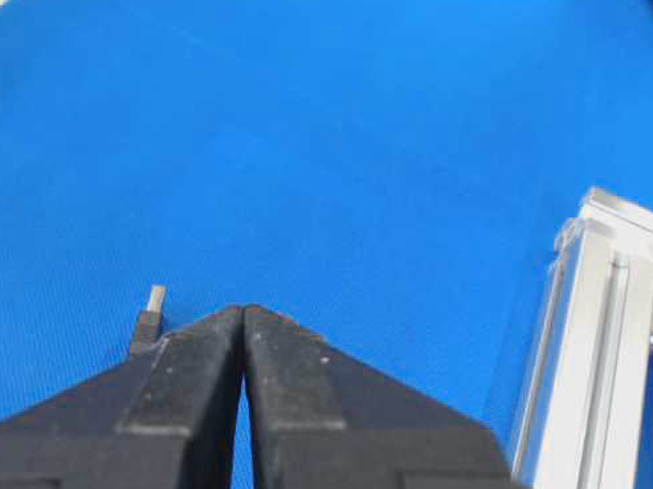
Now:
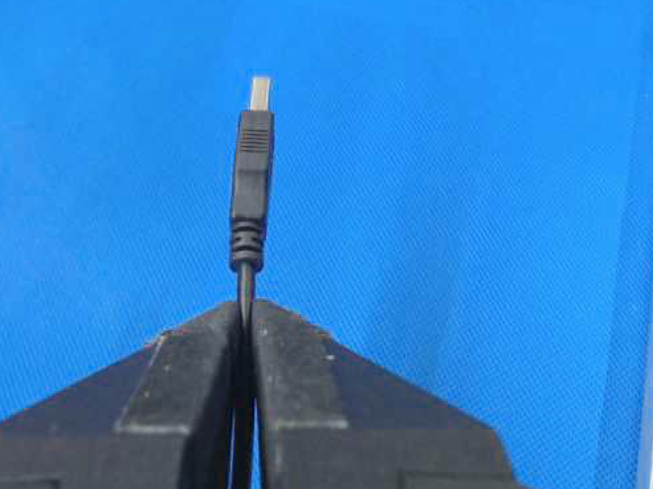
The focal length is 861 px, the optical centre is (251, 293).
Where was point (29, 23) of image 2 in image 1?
[10, 123]
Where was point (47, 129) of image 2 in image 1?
[5, 210]
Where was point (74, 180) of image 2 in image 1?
[20, 257]
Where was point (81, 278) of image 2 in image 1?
[6, 340]
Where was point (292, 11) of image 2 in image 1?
[238, 164]
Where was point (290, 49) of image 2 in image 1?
[231, 193]
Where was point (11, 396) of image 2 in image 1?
out of view
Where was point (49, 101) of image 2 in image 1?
[12, 188]
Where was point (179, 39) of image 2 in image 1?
[138, 164]
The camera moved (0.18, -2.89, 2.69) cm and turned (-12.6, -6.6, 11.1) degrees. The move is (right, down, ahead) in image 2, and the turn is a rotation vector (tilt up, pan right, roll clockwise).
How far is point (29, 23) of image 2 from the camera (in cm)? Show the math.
Same point in image 1: (10, 123)
Lens distortion: small
Corrected for the turn = (10, 123) rotated by (12.6, 6.6, -11.1) degrees = (54, -34)
Shift in y = -34 - 23 = -57 px
Pixels from centre = -34 - 293 = -327 px
Depth = (focal length * move down - pixels from centre * move ahead) / shift = (861 * (-2.89) - (-327) * 2.69) / (-57) = (-2488.29 - (-879.63)) / (-57) = -1608.66 / (-57) = 28.2 cm
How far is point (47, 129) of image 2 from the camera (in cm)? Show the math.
Same point in image 1: (5, 210)
Lens distortion: small
Corrected for the turn = (5, 210) rotated by (12.6, 6.6, -11.1) degrees = (72, 59)
Shift in y = 59 - 129 = -70 px
Pixels from centre = 59 - 293 = -234 px
Depth = (focal length * move down - pixels from centre * move ahead) / shift = (861 * (-2.89) - (-234) * 2.69) / (-70) = (-2488.29 - (-629.46)) / (-70) = -1858.83 / (-70) = 26.6 cm
